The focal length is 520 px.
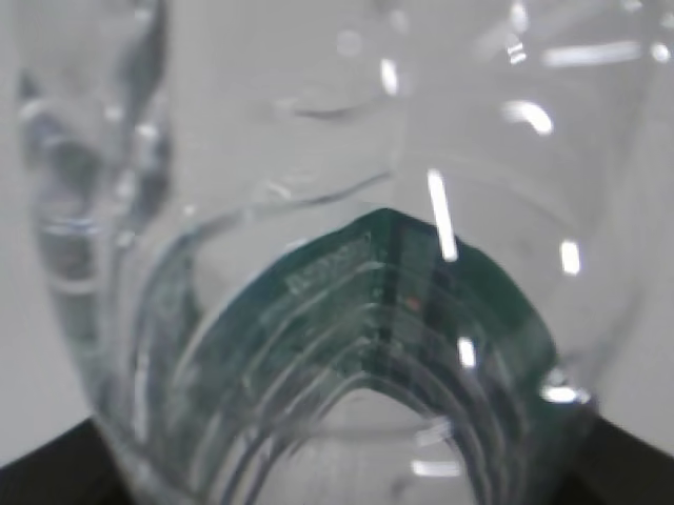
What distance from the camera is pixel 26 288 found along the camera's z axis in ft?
0.877

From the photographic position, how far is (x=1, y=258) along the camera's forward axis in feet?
0.816

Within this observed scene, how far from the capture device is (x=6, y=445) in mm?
285

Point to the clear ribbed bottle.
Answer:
[264, 158]

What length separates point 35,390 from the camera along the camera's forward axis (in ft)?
0.958

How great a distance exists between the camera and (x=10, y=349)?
268 mm

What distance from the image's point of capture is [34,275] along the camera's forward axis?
27.0 centimetres

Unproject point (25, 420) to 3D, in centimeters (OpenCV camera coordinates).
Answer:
(-17.6, 10.5, 29.2)

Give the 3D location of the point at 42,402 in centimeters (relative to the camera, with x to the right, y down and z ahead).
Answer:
(-17.1, 9.8, 30.0)

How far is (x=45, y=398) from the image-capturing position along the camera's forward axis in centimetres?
30.1

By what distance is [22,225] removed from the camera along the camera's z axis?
0.258 meters
